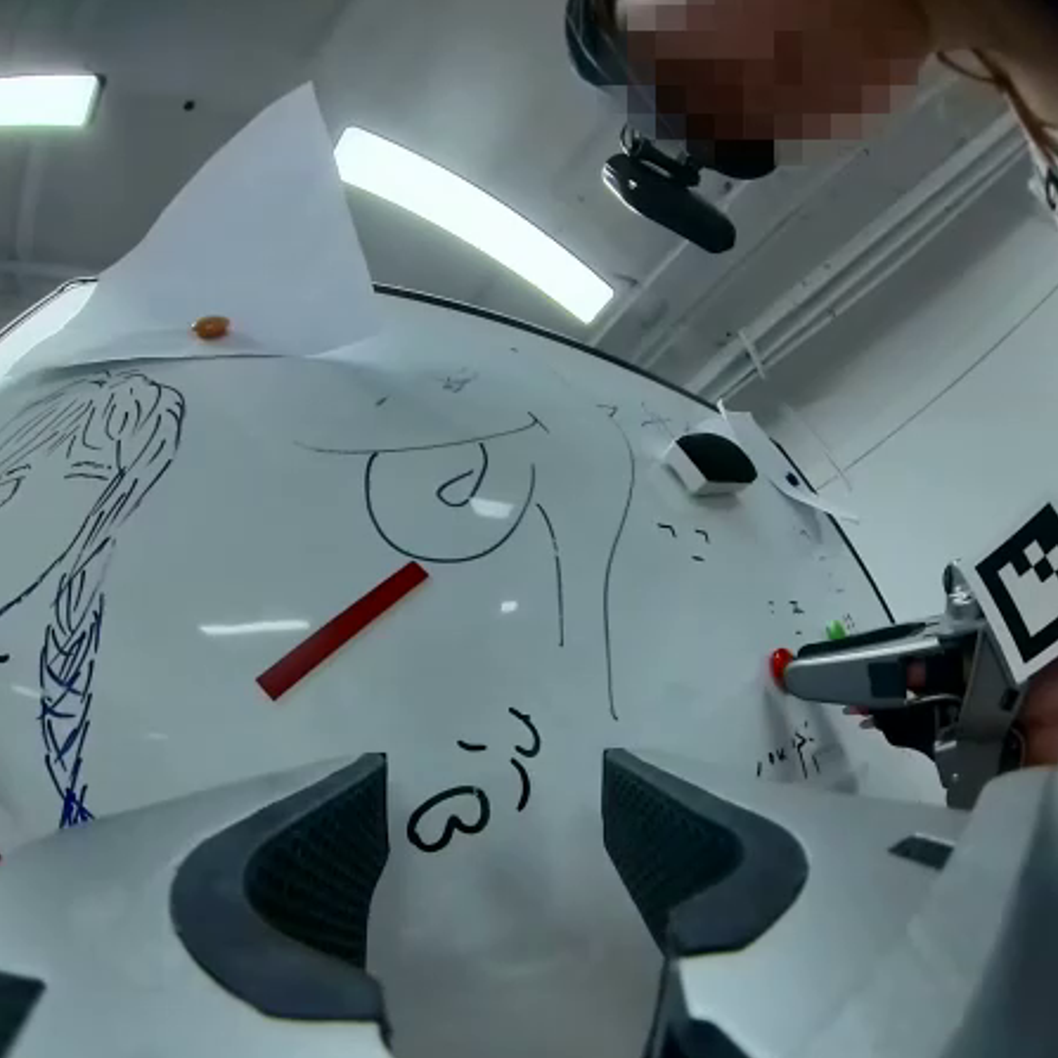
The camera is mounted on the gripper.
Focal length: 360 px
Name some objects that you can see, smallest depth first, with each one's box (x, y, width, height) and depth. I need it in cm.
- red tape strip: [256, 561, 172, 140], 11.2 cm
- whiteboard eraser: [663, 433, 94, 64], 28.7 cm
- white paper sheet: [696, 409, 163, 114], 53.7 cm

